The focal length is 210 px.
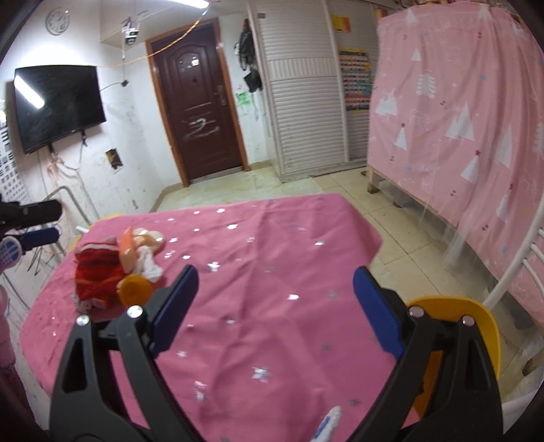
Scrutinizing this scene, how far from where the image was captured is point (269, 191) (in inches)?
80.93

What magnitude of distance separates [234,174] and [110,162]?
1.53 m

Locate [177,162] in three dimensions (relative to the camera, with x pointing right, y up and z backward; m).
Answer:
(-1.241, 0.657, -2.384)

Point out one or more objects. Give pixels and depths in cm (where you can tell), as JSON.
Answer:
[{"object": "shuttered wardrobe", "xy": [303, 116], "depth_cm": 182.6}, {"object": "yellow bin", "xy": [491, 333]}, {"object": "white metal chair", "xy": [511, 274]}, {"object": "door", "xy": [197, 118], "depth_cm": 224.2}]

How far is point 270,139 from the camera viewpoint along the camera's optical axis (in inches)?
80.42

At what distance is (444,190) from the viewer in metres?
0.88

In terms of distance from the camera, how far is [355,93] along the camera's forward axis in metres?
1.81

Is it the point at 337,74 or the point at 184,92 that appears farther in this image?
the point at 184,92

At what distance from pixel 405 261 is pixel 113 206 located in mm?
2158

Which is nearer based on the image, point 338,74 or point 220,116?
point 338,74

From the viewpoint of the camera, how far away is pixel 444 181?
874 mm

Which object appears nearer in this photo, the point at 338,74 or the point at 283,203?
the point at 283,203

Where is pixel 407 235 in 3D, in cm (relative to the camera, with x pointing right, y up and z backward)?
(88.3, -14.1, -120.3)

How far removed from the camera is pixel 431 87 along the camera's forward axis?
0.80 metres

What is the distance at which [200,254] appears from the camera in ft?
0.82

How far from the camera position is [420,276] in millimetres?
922

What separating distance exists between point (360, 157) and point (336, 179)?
0.49 metres

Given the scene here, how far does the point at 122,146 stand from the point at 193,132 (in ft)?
3.07
